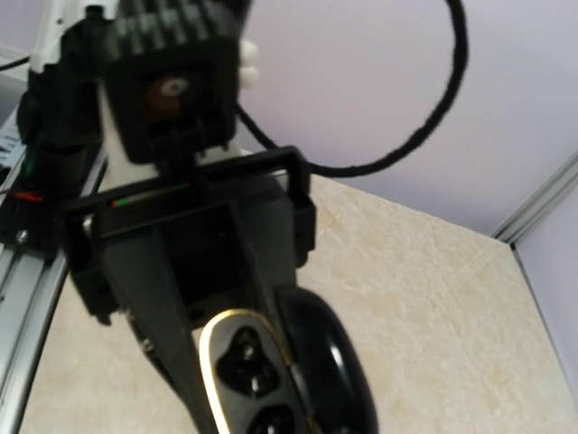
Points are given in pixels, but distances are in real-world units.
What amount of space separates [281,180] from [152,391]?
10.71 inches

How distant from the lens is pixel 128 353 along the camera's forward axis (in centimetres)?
38.5

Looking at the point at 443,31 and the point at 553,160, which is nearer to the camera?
the point at 443,31

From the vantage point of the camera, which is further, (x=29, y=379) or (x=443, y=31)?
(x=443, y=31)

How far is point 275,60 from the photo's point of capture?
617mm

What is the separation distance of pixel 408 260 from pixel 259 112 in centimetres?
30.8

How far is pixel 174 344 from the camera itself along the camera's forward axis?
0.13 meters

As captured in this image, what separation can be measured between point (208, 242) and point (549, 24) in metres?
0.65

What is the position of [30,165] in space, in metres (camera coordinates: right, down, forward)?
(-0.251, -0.052, 0.420)

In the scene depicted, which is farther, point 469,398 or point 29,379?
point 469,398

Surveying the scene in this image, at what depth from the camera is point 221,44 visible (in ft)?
0.34

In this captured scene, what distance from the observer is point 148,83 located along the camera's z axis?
106mm

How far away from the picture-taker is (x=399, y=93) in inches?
26.00

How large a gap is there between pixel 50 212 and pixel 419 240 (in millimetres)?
523

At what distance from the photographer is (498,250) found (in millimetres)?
796

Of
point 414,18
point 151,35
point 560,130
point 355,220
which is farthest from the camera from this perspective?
point 560,130

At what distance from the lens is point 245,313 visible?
0.418ft

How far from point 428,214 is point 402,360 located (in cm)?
32.1

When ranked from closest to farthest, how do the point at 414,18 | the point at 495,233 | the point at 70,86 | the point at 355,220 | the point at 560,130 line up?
the point at 70,86 → the point at 414,18 → the point at 355,220 → the point at 560,130 → the point at 495,233

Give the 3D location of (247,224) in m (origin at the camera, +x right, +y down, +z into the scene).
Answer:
(-0.012, 0.002, 0.154)

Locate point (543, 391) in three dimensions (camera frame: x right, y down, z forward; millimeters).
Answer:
(371, 250, 585)

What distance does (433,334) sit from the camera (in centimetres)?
56.9

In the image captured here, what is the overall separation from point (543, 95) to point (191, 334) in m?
0.72
